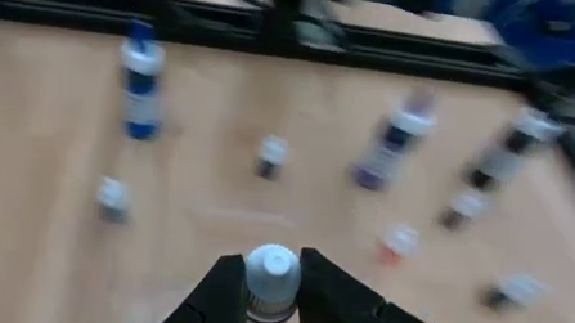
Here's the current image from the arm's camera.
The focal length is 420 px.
Q1. Is the tiny bottle located at 143,53 more than 0.046 m in width? True or false?
A1. False.

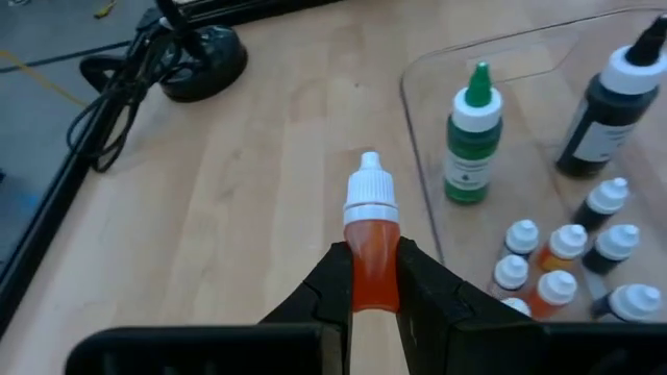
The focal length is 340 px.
Q2. Is the green bottle located at 475,118 more than 0.02 m in width? True or false?
A2. True.

